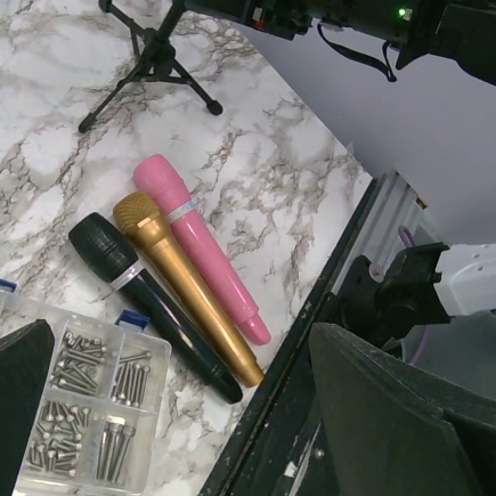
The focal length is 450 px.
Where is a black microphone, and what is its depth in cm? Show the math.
Location: (102, 245)
Edges: (79, 222), (240, 398)
Size in pixels = √((240 - 79)² + (398 - 222)²) = 239 px
Real size ≈ 23.4 cm
Distance from the camera = focal length · real size / size in pixels = 450 · 23.4 / 239 = 44.1 cm
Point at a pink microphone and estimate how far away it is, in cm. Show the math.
Location: (155, 176)
Edges: (144, 160), (269, 337)
Size in pixels = √((269 - 144)² + (337 - 160)²) = 217 px
Real size ≈ 23.2 cm
Distance from the camera = focal length · real size / size in pixels = 450 · 23.2 / 217 = 48.1 cm
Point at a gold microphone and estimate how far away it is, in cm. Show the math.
Location: (139, 219)
Edges: (124, 198), (261, 380)
Size in pixels = √((261 - 124)² + (380 - 198)²) = 228 px
Real size ≈ 23.3 cm
Distance from the camera = focal length · real size / size in pixels = 450 · 23.3 / 228 = 46.0 cm
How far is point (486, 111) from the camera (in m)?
0.616
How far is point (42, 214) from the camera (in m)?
0.430
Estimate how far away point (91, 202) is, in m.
0.460
